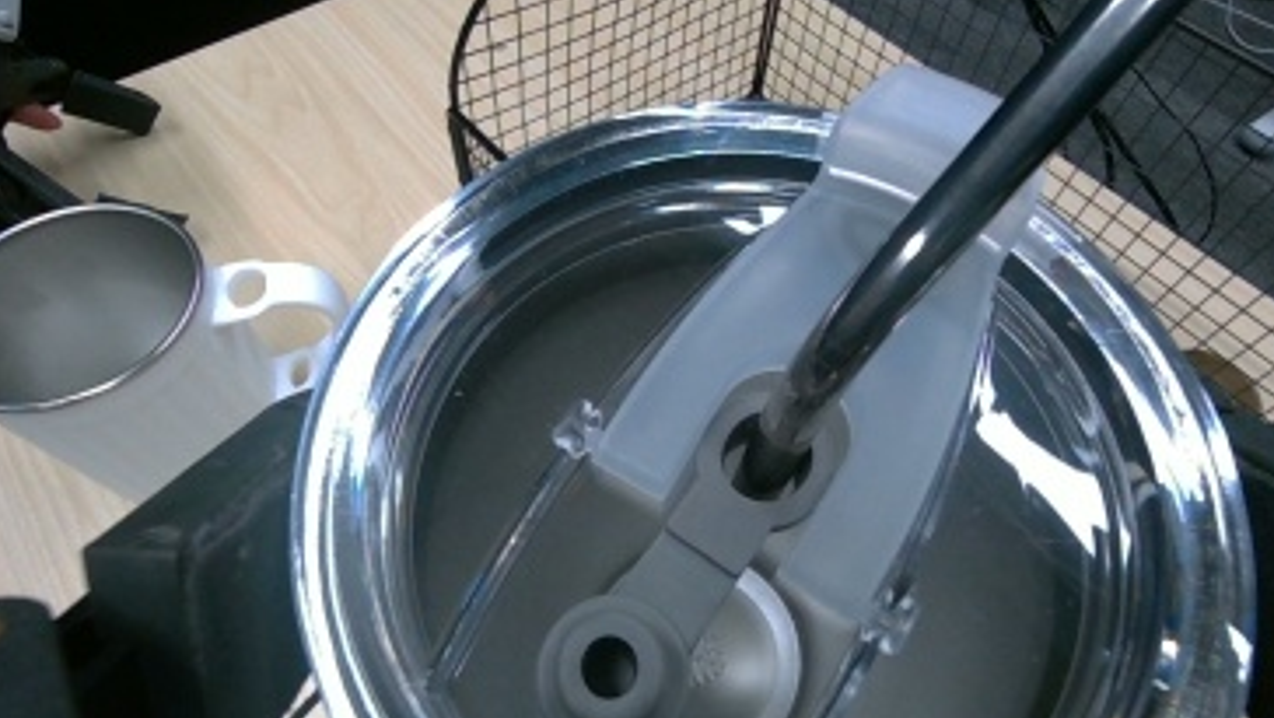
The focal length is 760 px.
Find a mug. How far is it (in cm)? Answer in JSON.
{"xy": [92, 344], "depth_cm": 29.2}
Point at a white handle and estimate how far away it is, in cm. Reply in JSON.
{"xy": [257, 285], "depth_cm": 28.6}
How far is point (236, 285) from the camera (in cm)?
28.3
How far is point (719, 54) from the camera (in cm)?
50.4
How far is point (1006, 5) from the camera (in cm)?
158.3
